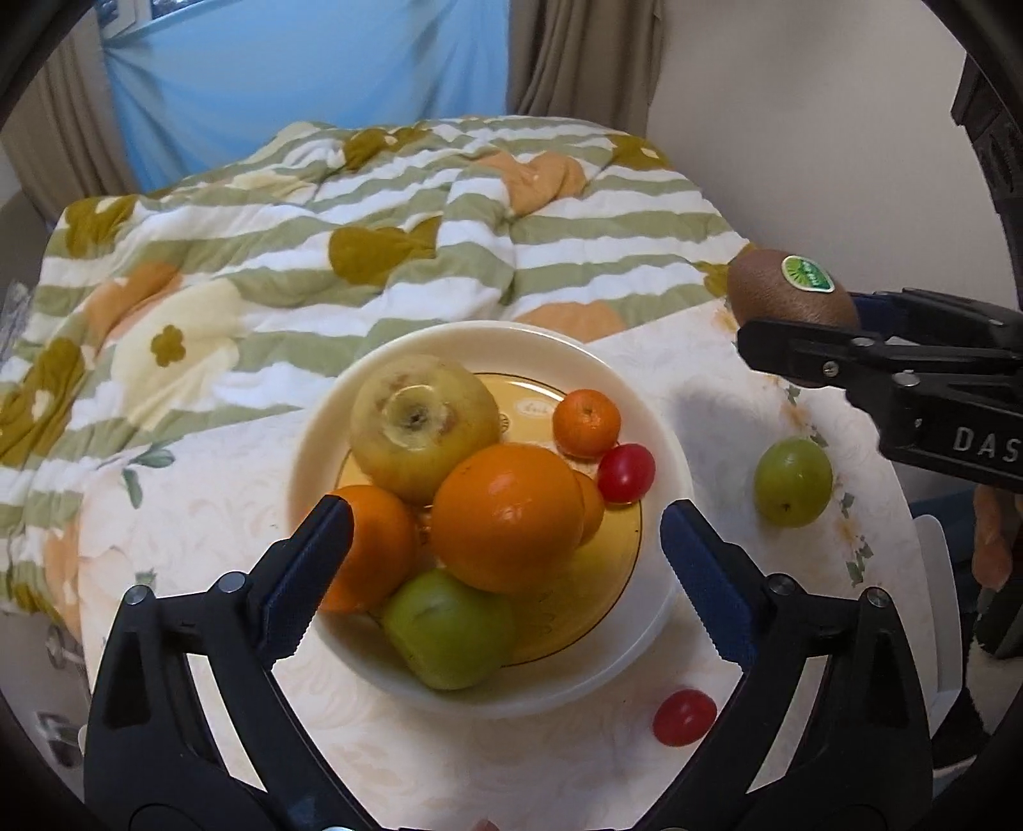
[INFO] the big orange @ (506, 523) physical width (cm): 5.5
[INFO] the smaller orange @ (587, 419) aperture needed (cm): 3.5
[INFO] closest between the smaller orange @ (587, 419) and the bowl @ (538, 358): smaller orange
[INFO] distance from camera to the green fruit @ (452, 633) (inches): 4.9
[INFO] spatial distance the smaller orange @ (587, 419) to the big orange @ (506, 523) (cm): 8.6
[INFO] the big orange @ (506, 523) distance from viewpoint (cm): 12.5
